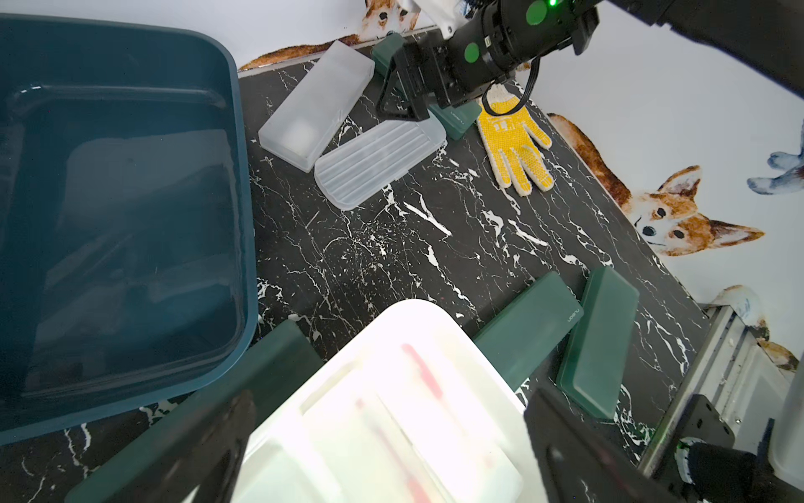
5 cm wide hole, the dark green case seen at column 596, row 353 pass or not
=> Nope.
What is the length of the dark green case seen at column 596, row 353 at its widest or tallest, whichever is longer (cm)?
=> Physically, the dark green case seen at column 596, row 353 is about 19.7 cm in length.
Which sits further from the lens, the dark green case seen at column 596, row 353 or the yellow glove?
=> Between the yellow glove and the dark green case seen at column 596, row 353, the one lying at greater depth is the yellow glove.
